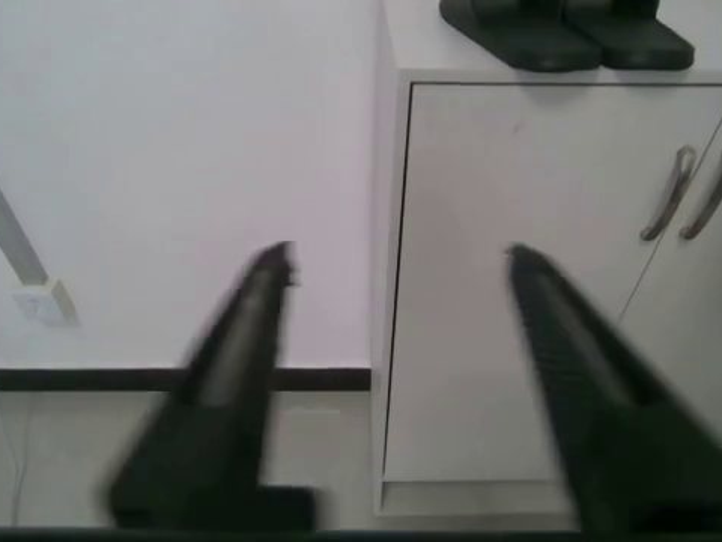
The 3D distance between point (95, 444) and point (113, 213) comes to 0.394 m.
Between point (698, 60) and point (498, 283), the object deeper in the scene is point (498, 283).
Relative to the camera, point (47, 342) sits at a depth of 0.747 m.
